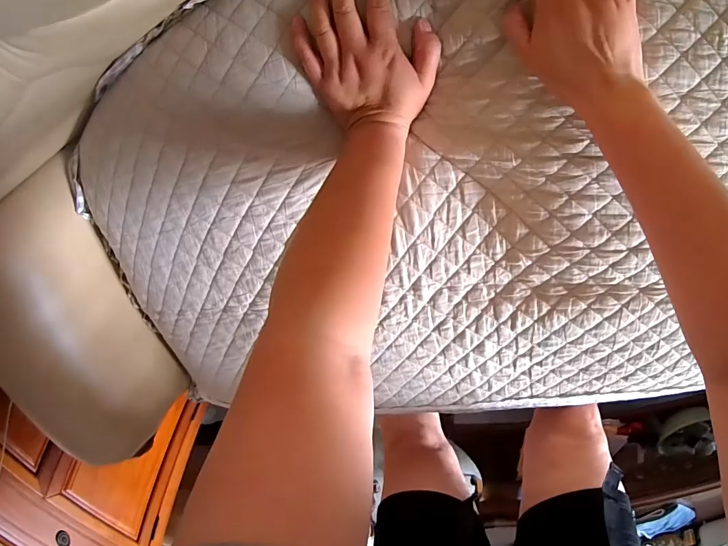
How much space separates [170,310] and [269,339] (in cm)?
37.7

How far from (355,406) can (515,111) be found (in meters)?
0.28

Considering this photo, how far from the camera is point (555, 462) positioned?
518mm

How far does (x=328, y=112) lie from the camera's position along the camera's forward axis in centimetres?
39.1

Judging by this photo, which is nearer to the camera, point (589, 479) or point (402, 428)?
point (589, 479)

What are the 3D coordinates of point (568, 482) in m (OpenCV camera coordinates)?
(0.283, 0.307, 0.504)

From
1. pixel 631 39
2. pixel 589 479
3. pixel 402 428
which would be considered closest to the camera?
pixel 631 39

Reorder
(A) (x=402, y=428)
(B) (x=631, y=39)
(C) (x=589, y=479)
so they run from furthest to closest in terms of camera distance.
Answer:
(A) (x=402, y=428)
(C) (x=589, y=479)
(B) (x=631, y=39)

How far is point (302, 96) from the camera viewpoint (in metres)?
0.37

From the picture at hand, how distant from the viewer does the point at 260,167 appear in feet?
1.34

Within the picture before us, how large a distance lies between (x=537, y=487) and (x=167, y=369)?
61.8 centimetres

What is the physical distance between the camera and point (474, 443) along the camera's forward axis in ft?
4.15

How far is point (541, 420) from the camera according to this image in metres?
0.62

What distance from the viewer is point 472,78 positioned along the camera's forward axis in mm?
337

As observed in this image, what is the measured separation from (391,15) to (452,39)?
5.8 cm

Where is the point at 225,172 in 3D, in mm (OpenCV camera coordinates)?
(-146, -103, 413)

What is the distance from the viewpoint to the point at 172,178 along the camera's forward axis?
42.5 cm

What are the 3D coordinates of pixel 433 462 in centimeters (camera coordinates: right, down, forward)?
(10.7, 32.2, 65.9)

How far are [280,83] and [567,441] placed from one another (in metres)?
0.60

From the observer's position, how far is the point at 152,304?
555 millimetres

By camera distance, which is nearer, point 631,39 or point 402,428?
point 631,39

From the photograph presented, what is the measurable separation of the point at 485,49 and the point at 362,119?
0.431 ft
